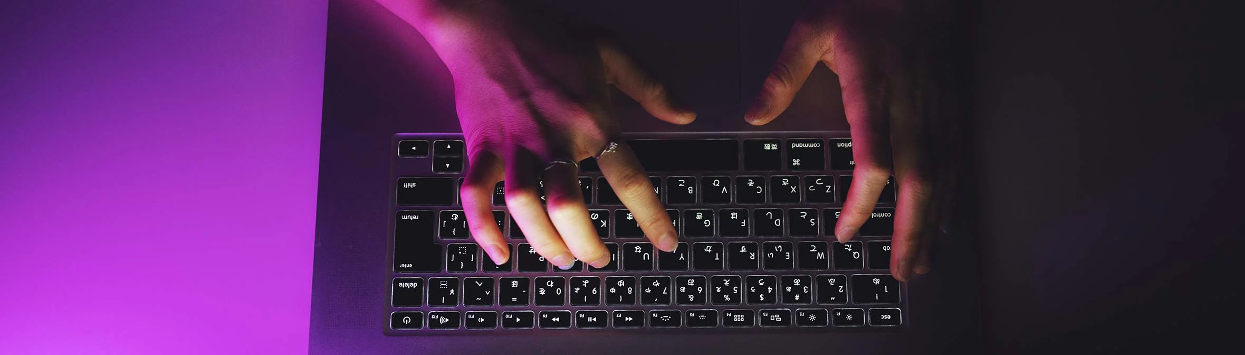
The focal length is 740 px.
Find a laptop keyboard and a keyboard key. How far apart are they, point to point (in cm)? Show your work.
Laptop keyboard: at (642, 286), depth ≈ 39.9 cm
Keyboard key: at (686, 155), depth ≈ 40.4 cm
Difference in the image plane ≈ 7.4 cm
Depth difference = 40.4 - 39.9 = 0.5 cm
Distance = √(difference in the image plane² + depth difference²) = √(7.4² + 0.5²) = 7.4 cm
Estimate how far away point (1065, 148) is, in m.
0.35
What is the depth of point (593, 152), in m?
0.39
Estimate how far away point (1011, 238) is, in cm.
38.3
